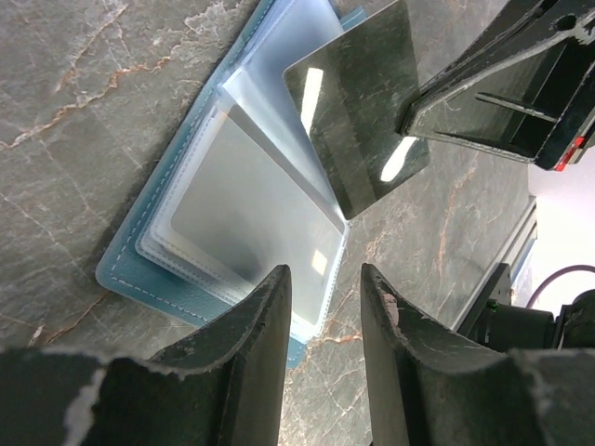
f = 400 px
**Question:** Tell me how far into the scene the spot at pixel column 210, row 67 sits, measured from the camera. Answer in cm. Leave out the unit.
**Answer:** 15.0

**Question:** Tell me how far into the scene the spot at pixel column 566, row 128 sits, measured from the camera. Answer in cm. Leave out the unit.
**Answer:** 18.8

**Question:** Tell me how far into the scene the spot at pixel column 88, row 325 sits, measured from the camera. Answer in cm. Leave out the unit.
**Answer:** 12.4

